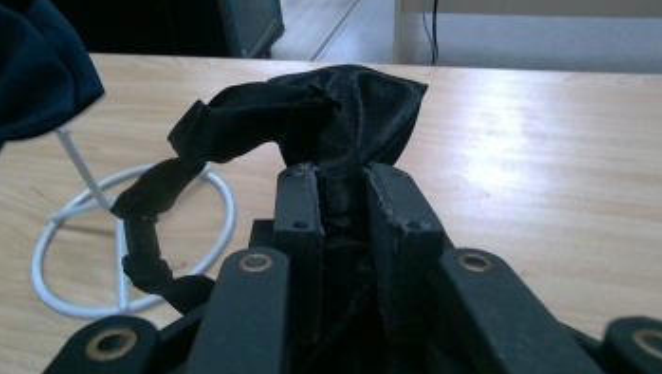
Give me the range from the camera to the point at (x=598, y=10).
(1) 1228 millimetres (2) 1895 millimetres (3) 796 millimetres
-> (1) 1228 millimetres
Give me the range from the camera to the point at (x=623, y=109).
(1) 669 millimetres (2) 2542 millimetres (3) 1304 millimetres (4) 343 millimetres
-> (4) 343 millimetres
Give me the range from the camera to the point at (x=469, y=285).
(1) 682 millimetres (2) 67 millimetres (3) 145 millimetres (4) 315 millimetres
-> (2) 67 millimetres
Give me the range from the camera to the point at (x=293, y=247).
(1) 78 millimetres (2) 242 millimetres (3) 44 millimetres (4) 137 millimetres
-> (1) 78 millimetres
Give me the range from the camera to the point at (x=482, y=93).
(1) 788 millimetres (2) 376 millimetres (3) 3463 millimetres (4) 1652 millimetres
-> (2) 376 millimetres
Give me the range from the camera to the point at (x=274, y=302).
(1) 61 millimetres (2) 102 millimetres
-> (1) 61 millimetres
